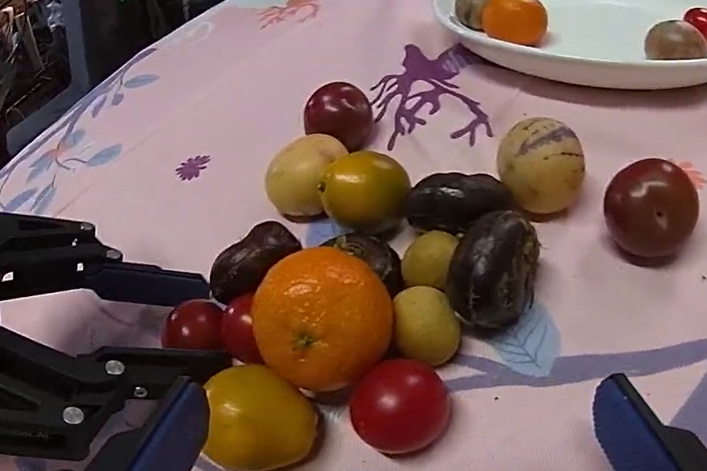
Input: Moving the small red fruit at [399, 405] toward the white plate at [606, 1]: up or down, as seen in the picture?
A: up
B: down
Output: A
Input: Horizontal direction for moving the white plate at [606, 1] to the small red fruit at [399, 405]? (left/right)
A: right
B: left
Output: B
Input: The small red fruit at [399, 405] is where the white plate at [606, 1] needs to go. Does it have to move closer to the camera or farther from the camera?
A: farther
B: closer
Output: B
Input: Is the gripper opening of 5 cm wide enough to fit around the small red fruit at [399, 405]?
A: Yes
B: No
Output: A
